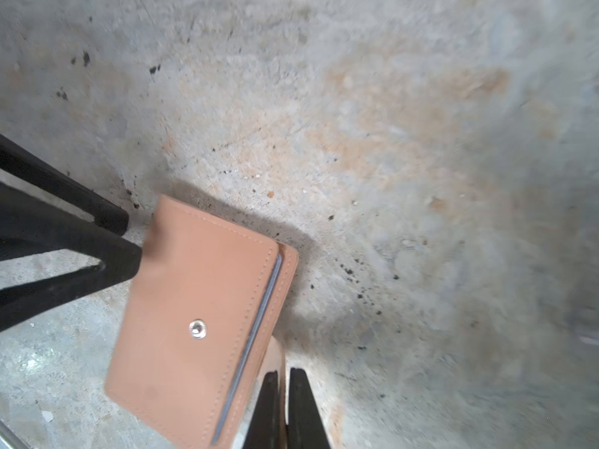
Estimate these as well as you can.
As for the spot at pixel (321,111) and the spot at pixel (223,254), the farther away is the spot at pixel (321,111).
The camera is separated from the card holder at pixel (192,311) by 12.2 cm.
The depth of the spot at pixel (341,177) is 14.2 cm.
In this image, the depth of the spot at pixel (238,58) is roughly 15.0 cm.
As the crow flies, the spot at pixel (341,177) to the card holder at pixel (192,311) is 10.2 cm.
